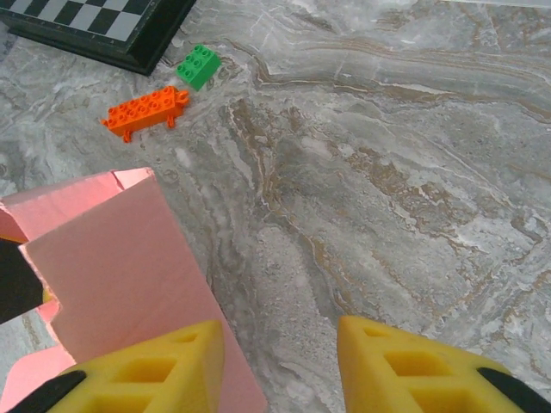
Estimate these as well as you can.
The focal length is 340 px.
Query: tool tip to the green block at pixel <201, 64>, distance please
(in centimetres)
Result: Approximately 38.3 cm.
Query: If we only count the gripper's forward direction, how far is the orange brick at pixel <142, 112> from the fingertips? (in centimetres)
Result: Approximately 34.5 cm.
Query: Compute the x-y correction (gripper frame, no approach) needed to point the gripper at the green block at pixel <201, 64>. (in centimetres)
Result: 9.0 cm to the left; 5.6 cm up.
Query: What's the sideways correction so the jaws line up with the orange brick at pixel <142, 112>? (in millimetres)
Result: 161 mm to the left.
